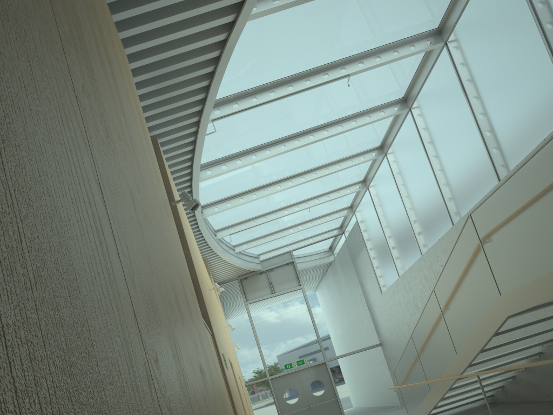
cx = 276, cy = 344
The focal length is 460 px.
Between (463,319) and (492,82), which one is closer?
(463,319)

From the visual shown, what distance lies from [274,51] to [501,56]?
311 cm

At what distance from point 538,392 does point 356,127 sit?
19.3 feet

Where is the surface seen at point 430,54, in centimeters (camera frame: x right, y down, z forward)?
(262, -494, 780)

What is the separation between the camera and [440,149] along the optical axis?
8.41 m

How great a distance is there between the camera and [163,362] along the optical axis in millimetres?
1169

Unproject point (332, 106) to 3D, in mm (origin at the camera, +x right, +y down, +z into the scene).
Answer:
(1015, -4325, 8335)

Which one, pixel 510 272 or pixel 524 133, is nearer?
pixel 510 272

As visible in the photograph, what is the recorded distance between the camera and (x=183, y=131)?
21.5 feet

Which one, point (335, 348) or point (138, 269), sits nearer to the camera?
point (138, 269)

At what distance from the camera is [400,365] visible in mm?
9170

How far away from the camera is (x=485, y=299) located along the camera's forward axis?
547 centimetres

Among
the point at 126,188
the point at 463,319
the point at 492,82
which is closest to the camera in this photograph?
the point at 126,188

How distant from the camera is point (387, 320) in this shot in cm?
1392

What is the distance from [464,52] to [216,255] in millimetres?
7463

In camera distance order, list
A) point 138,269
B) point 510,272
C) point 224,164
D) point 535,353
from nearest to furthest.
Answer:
point 138,269 → point 510,272 → point 535,353 → point 224,164

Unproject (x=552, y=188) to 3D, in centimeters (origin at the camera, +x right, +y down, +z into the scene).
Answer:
(237, -134, 395)

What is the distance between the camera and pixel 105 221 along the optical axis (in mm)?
975

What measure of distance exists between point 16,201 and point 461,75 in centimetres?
845

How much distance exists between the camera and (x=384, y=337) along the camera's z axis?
14673 mm

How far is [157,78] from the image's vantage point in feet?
18.0

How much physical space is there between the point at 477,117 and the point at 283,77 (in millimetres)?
3073

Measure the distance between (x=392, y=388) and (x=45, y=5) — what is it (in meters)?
9.22
